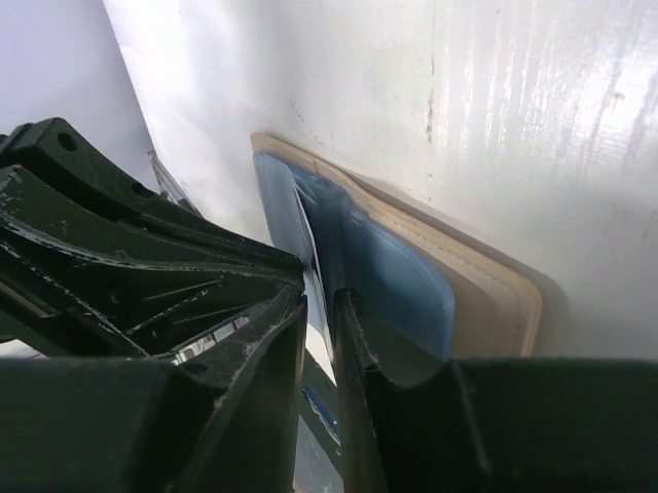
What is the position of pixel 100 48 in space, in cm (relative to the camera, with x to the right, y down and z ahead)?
(-32.6, -28.1, 57.6)

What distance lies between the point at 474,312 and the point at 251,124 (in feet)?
0.505

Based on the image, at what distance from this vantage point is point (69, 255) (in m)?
0.140

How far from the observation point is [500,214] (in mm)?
94

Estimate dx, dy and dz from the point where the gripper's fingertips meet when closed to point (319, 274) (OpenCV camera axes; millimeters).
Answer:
(0, -6, 15)

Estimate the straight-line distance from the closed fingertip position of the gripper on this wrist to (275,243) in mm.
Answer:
76

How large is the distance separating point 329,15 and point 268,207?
10.2 centimetres

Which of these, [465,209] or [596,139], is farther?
[465,209]

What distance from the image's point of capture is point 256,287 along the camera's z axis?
0.603 feet

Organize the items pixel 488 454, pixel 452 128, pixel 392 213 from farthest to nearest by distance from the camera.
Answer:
pixel 392 213
pixel 452 128
pixel 488 454

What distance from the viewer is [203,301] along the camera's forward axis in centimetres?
18.4

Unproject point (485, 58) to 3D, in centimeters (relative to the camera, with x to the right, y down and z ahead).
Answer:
(3.3, -3.8, 8.2)

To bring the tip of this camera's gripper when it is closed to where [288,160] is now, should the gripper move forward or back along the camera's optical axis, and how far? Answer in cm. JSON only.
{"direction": "forward", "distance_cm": 3.2}

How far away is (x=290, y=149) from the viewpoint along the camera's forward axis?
17.6 centimetres

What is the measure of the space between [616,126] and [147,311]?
17.8 centimetres

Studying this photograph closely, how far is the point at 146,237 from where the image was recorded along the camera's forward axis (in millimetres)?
159

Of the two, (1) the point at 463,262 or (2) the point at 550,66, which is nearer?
(2) the point at 550,66

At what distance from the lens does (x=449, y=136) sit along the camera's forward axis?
3.89 inches

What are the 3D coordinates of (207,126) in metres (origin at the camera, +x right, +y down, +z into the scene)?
(-0.087, -0.085, 0.293)

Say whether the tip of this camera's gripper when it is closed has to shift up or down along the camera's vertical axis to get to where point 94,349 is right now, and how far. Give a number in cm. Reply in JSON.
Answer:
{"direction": "down", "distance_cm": 2.7}

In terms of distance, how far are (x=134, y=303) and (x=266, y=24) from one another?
0.423ft

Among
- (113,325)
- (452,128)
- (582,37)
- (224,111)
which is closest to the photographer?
(582,37)

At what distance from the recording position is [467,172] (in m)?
0.098

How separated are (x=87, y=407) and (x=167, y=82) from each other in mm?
385

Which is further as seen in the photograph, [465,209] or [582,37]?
[465,209]

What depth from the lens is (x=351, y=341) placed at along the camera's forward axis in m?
0.093
